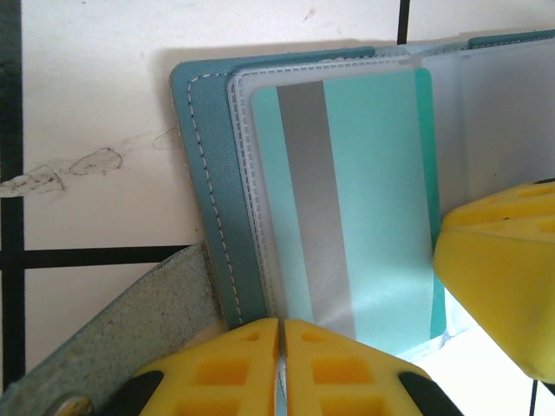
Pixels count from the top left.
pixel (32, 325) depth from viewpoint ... 0.072 metres.
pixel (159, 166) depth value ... 0.080 metres.
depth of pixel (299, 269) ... 0.090 metres.
